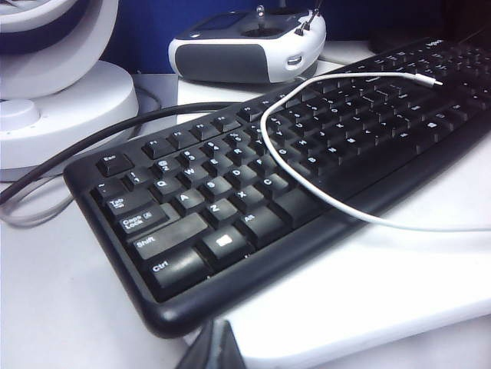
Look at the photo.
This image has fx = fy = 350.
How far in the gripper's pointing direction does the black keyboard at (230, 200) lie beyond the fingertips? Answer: Around 105 millimetres to go.
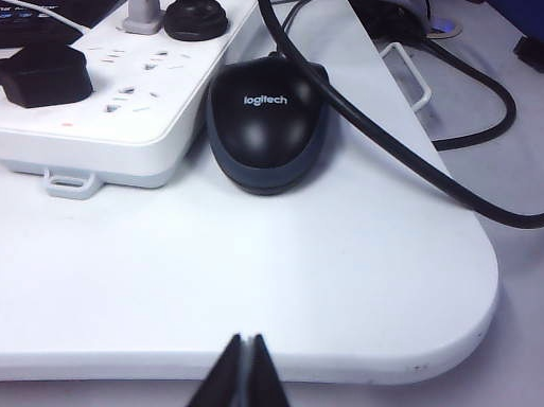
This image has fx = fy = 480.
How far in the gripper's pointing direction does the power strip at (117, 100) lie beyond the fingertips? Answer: Around 149 millimetres to go.
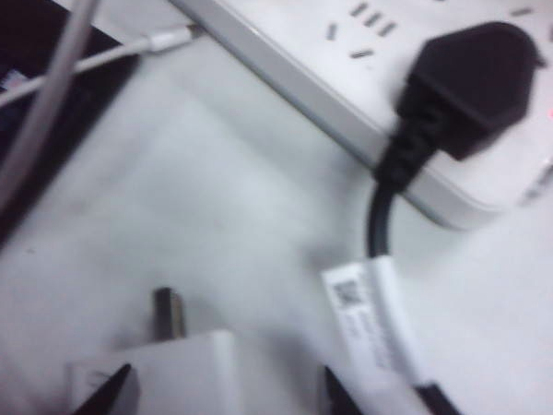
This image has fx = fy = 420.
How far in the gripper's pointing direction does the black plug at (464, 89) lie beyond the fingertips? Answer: Around 48 millimetres to go.
